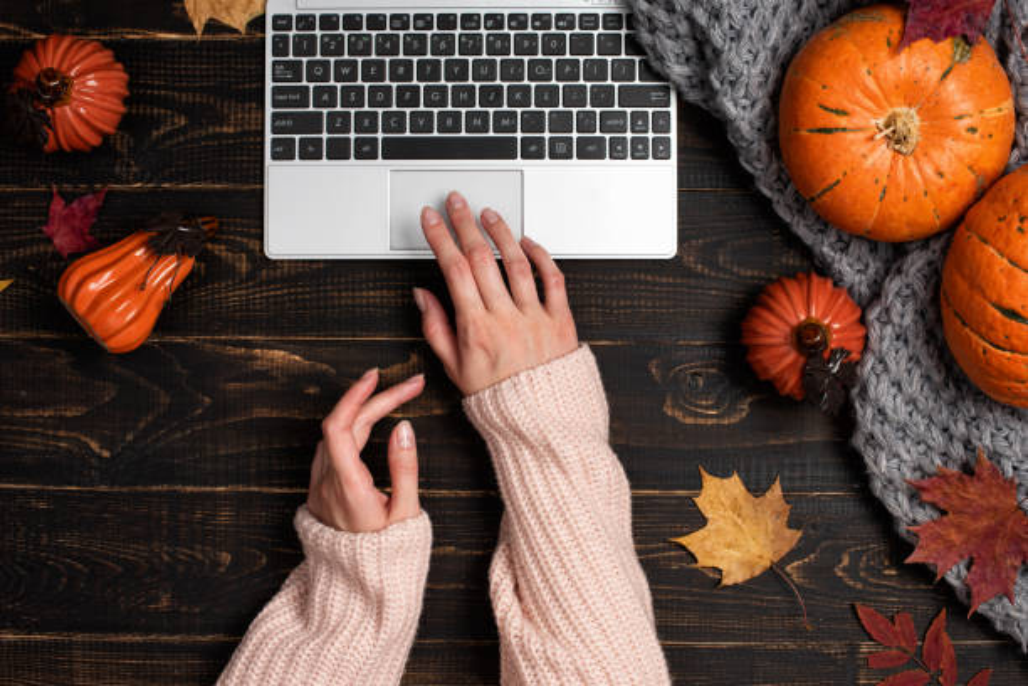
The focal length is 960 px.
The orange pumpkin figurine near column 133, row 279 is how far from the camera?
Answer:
25.8 inches
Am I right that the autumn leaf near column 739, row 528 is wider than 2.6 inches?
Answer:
yes
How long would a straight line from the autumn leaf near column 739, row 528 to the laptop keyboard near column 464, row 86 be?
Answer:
14.6 inches
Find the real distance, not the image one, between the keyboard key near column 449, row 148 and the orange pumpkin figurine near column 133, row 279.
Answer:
9.2 inches
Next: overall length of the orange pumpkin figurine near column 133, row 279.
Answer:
4.6 inches
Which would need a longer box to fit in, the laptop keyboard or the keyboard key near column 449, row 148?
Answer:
the laptop keyboard
